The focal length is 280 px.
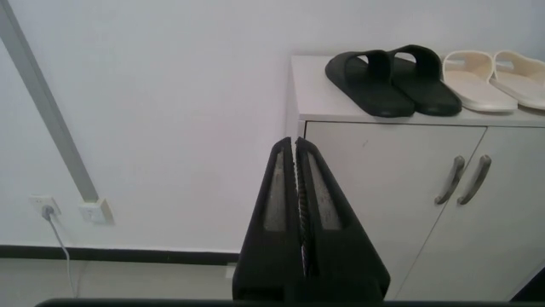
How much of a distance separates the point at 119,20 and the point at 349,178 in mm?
600

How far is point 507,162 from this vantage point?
44.8 centimetres

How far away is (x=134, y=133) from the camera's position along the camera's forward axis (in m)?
0.77

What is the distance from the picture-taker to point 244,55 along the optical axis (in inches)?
25.82

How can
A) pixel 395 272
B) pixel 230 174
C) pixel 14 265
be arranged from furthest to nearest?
pixel 14 265 > pixel 230 174 > pixel 395 272

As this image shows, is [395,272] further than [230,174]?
No

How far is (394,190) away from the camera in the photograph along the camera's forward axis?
0.48 metres

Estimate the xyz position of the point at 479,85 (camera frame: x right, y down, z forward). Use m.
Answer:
(0.365, -0.124, 0.468)

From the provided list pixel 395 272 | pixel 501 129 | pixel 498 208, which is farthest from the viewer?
pixel 395 272

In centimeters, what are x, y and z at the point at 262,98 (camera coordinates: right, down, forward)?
(-1.6, -15.1, 71.0)

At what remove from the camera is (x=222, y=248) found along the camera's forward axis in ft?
3.42

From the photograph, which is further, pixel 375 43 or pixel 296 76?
pixel 375 43

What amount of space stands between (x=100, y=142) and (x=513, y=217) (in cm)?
100.4

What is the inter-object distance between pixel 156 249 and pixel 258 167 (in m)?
0.55

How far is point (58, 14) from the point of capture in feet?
1.99

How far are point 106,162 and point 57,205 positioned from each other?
28.9 centimetres

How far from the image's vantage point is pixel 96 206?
2.917 ft

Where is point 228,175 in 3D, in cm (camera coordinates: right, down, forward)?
(-12.3, 5.5, 84.5)

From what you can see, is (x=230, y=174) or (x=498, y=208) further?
(x=230, y=174)

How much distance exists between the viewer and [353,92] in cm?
43.0

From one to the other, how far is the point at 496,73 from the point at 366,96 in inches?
11.60

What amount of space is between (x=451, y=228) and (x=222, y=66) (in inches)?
24.19

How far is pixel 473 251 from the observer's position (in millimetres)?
583
